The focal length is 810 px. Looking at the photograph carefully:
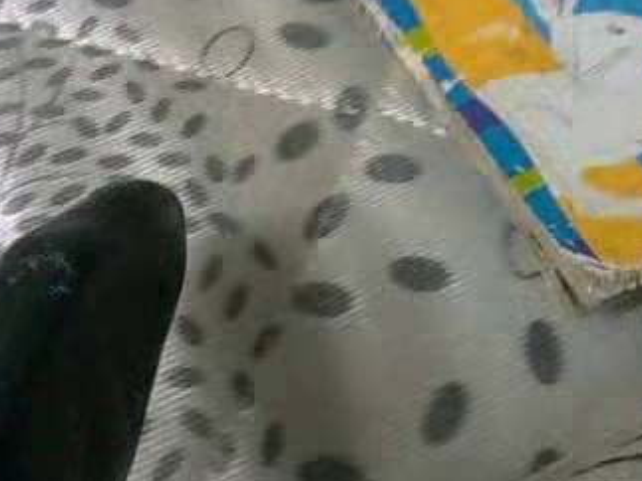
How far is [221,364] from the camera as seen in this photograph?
4.34 inches

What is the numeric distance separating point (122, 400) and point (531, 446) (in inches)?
1.93

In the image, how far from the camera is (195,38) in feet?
0.432

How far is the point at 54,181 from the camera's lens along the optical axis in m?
0.124

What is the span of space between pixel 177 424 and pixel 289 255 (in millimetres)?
26

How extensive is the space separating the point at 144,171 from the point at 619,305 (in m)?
0.070

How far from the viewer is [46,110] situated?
0.129 m

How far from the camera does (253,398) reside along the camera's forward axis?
0.108 meters

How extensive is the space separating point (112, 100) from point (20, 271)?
6.0cm

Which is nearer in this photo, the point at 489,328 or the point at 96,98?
the point at 489,328

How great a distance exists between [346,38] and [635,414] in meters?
0.070

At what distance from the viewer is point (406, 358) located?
0.107 m

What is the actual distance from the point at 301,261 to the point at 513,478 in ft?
0.130

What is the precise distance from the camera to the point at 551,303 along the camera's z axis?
10.7 cm

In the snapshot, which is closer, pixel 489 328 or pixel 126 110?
pixel 489 328

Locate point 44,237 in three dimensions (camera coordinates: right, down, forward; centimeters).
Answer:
(-2.6, 0.0, 8.0)

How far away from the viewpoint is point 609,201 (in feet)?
0.361

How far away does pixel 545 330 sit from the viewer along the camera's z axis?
106 millimetres

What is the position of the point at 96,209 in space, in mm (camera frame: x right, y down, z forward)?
(-25, -4, 92)

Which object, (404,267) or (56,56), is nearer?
(404,267)

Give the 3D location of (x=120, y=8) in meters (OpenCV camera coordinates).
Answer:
(-0.033, -0.039, 0.136)
